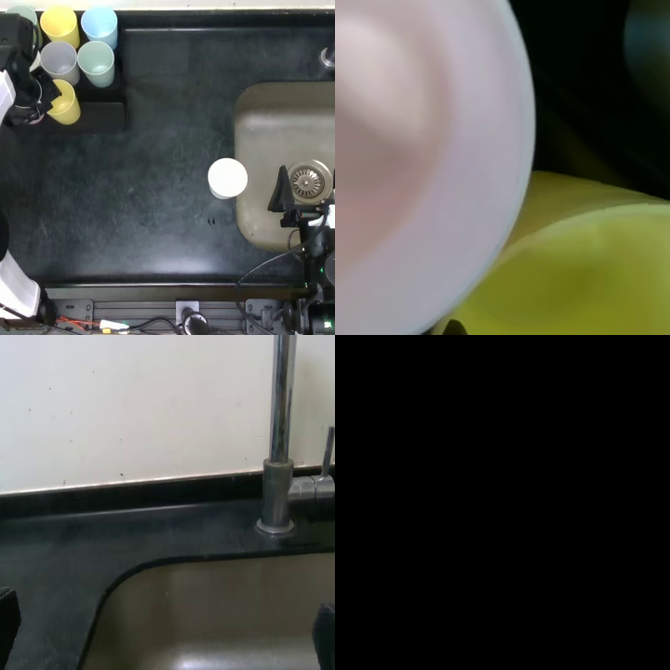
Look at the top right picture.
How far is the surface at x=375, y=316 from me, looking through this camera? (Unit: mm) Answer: 74 millimetres from the camera.
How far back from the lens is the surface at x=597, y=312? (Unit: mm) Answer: Looks like 159 millimetres.
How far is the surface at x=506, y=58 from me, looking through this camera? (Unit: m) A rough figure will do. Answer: The camera is 0.07 metres from the surface at x=506, y=58.
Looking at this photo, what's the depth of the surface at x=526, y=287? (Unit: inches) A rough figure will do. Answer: About 7 inches from the camera.
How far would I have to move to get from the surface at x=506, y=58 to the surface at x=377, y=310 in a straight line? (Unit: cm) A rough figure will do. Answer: About 4 centimetres apart.
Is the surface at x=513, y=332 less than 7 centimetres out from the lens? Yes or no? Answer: No.
